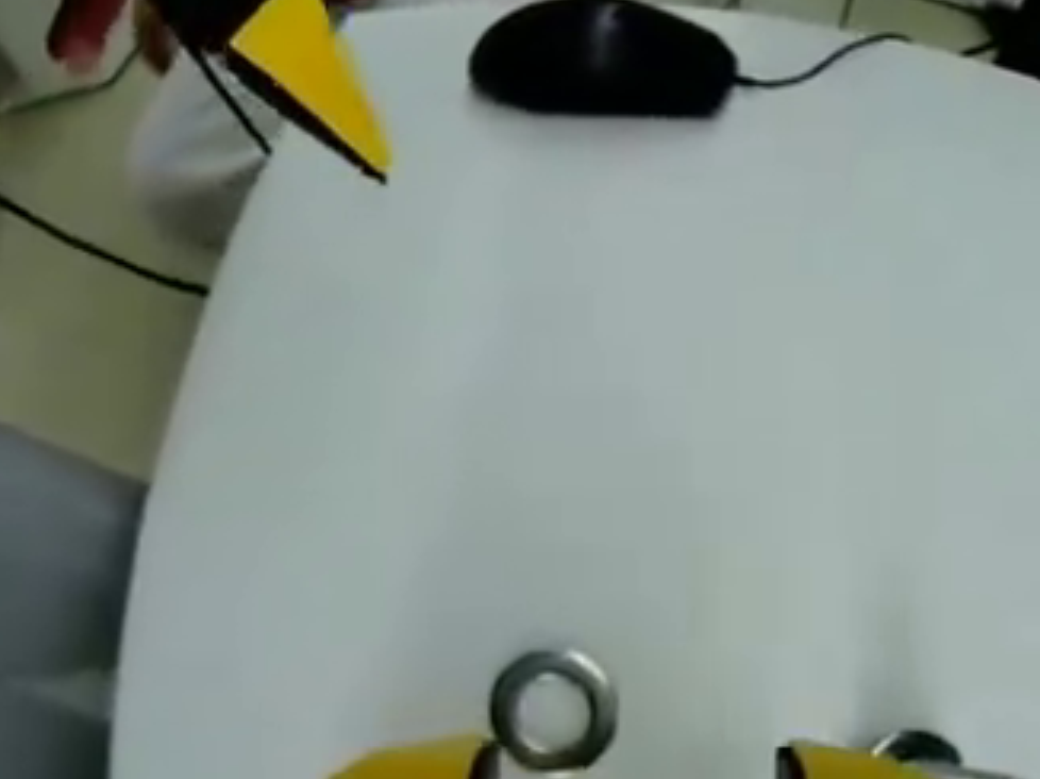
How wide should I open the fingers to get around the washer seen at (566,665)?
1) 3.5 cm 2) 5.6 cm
1
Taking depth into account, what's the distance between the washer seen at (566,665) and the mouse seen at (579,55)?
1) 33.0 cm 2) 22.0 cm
2
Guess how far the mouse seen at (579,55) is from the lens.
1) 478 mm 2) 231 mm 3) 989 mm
2
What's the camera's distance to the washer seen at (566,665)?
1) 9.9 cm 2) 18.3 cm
2
